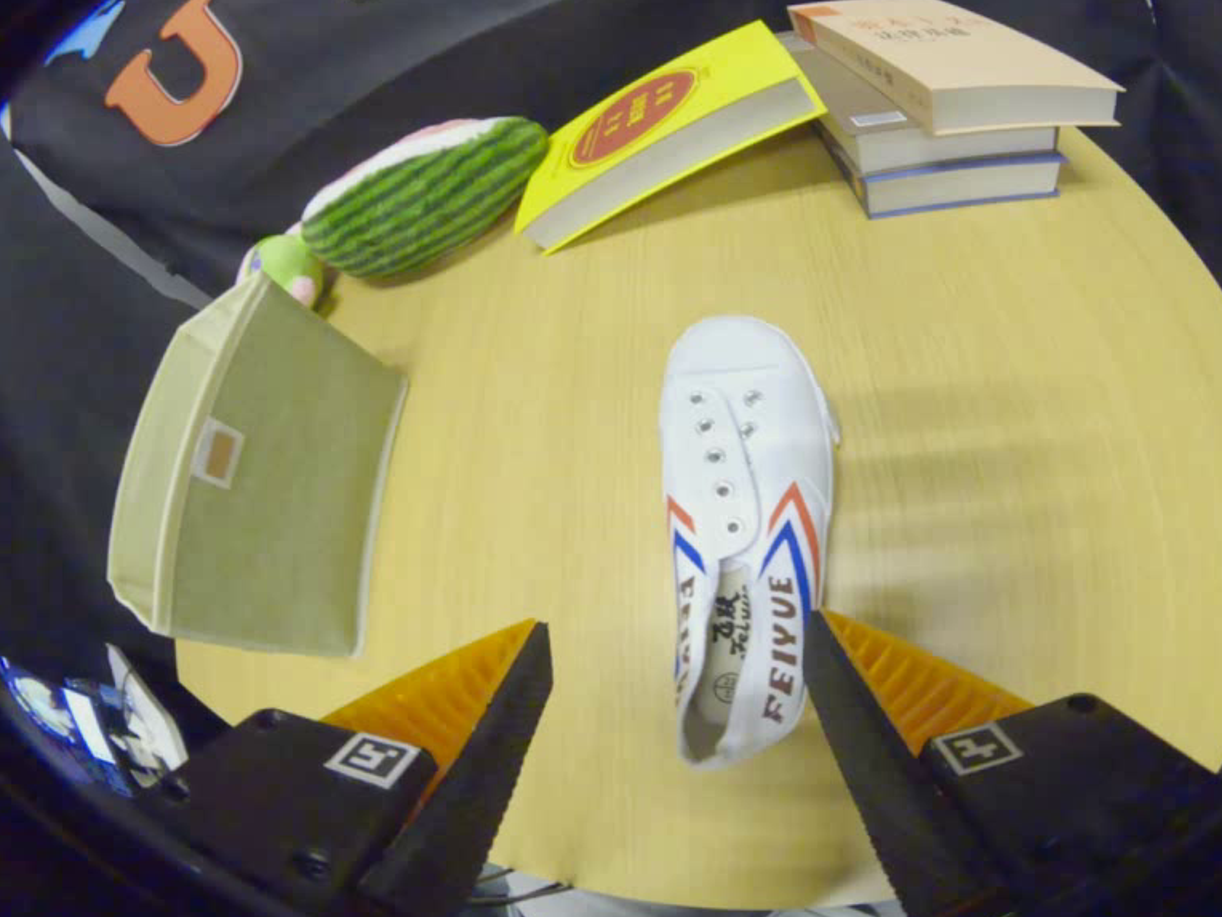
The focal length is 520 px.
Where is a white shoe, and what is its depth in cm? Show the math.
Location: (742, 525)
Opposite edges: (670, 544), (827, 535)
Size in pixels = √((827 − 670)² + (544 − 535)²) = 157 px
Physical size ≈ 6.8 cm
Distance = focal length × physical size ÷ size in pixels = 520 × 6.8 ÷ 157 = 22.5 cm
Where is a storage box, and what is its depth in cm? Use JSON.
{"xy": [259, 493], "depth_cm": 25.7}
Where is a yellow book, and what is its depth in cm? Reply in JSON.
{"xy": [667, 133], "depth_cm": 31.4}
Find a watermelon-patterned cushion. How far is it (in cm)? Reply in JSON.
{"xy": [424, 197], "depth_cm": 39.5}
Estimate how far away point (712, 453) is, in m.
0.229
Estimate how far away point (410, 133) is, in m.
0.554
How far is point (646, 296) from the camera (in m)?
0.366
